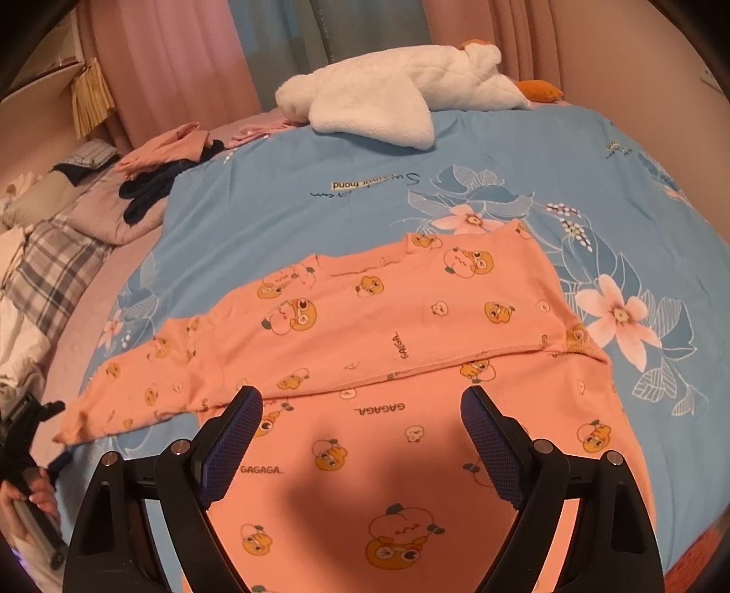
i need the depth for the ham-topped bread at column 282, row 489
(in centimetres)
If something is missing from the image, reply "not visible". not visible
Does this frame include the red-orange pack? no
What distance separates the orange garment at column 411, row 320 from the camera? (in centimetres)
If something is missing from the image, reply "not visible". 23.1
From this vantage point, how far off is the spot at column 449, row 117? (in centimetres) 44.0
